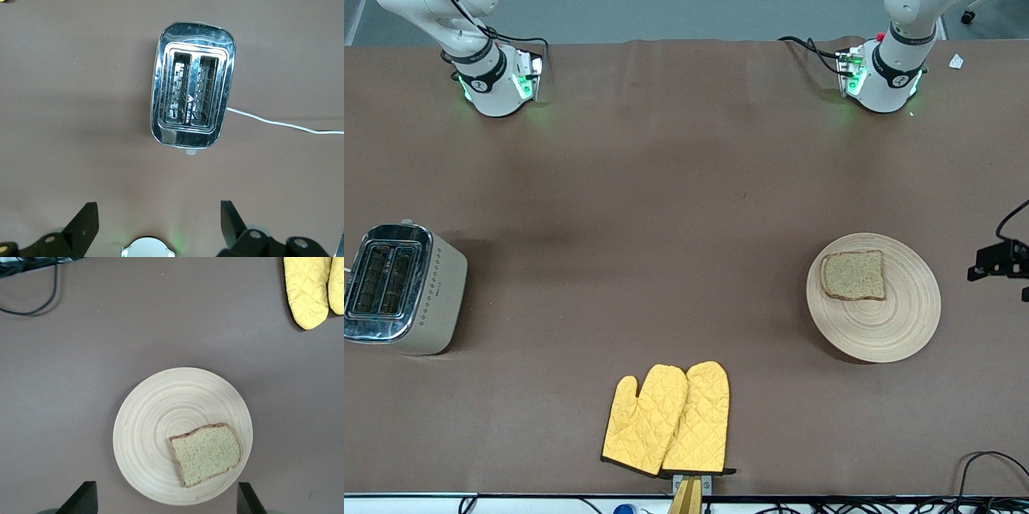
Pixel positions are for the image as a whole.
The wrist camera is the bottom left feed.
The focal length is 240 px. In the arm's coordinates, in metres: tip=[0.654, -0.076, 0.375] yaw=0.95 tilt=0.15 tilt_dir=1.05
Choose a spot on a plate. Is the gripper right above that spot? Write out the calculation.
Plate: pixel (150, 416)
Where the gripper would land: (153, 423)
Offset right in the picture ≈ -0.006 m
Offset up in the picture ≈ 0.015 m
Picture right, in the arm's axes = (cos(yaw), sin(yaw)) = (cos(0.95), sin(0.95)) = (0.582, 0.813)
Picture up, in the arm's axes = (-sin(yaw), cos(yaw)) = (-0.813, 0.582)
Move = offset right × picture right + offset up × picture up = -0.006 × (0.582, 0.813) + 0.015 × (-0.813, 0.582) = (-0.016, 0.004) m
New position = tip + move = (0.654, -0.076) + (-0.016, 0.004) = (0.638, -0.072) m
Length of the move = √((-0.016)² + 0.004²) = 0.016 m
Lined up (within 0.02 m)? 0.016 < 0.02, so yes
